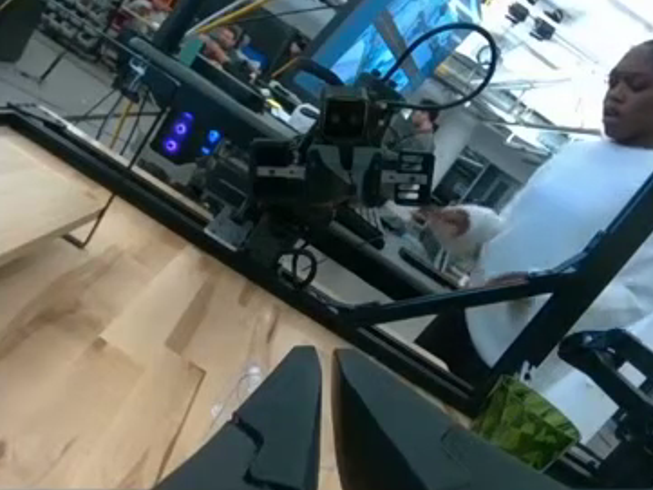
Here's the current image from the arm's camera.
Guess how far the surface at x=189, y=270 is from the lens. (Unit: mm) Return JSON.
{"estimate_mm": 538}

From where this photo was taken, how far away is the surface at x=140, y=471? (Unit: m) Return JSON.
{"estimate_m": 0.30}

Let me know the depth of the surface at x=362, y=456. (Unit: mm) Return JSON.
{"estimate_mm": 80}

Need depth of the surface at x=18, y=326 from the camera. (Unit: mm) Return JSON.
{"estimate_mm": 331}

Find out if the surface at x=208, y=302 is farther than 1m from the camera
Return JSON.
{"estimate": false}

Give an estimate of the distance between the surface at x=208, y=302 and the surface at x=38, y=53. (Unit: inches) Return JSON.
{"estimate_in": 138}

